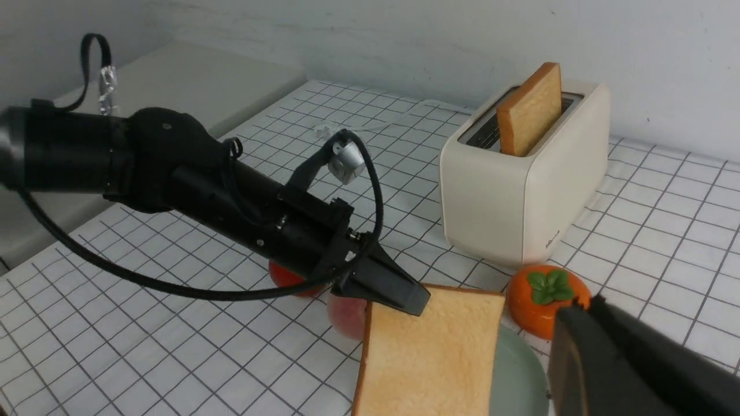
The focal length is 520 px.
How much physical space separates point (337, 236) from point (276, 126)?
0.720 metres

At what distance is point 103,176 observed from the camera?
0.373 metres

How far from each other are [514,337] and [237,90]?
0.919 metres

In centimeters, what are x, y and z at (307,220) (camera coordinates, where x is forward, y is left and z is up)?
(40.6, 5.7, -0.2)

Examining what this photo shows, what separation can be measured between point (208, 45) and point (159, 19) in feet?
0.745

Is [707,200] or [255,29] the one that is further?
[255,29]

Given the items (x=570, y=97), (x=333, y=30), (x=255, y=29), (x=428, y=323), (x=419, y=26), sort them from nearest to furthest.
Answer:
(x=428, y=323) → (x=570, y=97) → (x=419, y=26) → (x=333, y=30) → (x=255, y=29)

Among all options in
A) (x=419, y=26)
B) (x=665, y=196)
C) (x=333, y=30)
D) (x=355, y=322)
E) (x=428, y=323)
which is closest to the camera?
(x=428, y=323)

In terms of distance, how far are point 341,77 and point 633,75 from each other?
0.634m

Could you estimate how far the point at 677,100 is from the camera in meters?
0.732

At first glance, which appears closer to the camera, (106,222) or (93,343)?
(93,343)

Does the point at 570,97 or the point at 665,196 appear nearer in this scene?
the point at 570,97

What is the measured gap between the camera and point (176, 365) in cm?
62.8

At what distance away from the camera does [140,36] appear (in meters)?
1.594

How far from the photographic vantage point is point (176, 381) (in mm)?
611

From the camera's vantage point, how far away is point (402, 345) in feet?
1.447

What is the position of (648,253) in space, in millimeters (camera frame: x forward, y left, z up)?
(631, -320, -43)

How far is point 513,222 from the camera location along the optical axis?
57.2 centimetres

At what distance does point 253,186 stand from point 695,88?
623 mm

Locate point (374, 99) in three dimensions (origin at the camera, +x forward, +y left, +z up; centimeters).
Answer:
(107.6, 1.4, 24.2)

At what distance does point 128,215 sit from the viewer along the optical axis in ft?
2.963

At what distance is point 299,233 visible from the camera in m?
0.400

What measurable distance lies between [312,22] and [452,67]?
36.6cm
